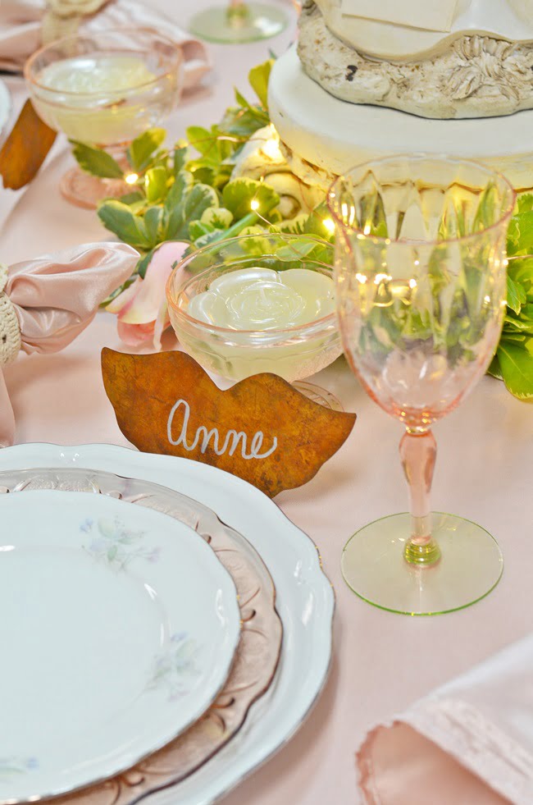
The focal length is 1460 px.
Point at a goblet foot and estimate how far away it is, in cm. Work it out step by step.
Position in the image: (421, 583)
Edges: (343, 566), (502, 564)
Apparent size = √((502 - 343)² + (566 - 564)²) = 159 px
Actual size ≈ 7.4 cm
Depth = focal length · actual size / apparent size = 1460 · 7.4 / 159 = 67.9 cm
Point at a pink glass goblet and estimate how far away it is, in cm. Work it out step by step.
Position in the image: (421, 354)
Edges: (421, 154), (421, 614)
Apparent size = 614 - 154 = 460 px
Actual size ≈ 19.4 cm
Depth = focal length · actual size / apparent size = 1460 · 19.4 / 460 = 61.6 cm
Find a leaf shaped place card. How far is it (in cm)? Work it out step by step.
Position in the image: (222, 420)
Edges: (104, 383), (335, 452)
Apparent size = √((335 - 104)² + (452 - 383)²) = 241 px
Actual size ≈ 12.0 cm
Depth = focal length · actual size / apparent size = 1460 · 12.0 / 241 = 72.7 cm
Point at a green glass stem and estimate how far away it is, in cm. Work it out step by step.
Position in the image: (419, 494)
Edges: (417, 428), (422, 566)
Apparent size = √((422 - 417)² + (566 - 428)²) = 138 px
Actual size ≈ 6.1 cm
Depth = focal length · actual size / apparent size = 1460 · 6.1 / 138 = 64.5 cm
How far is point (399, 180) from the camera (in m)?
0.64
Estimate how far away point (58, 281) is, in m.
0.78
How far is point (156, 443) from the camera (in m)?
0.74
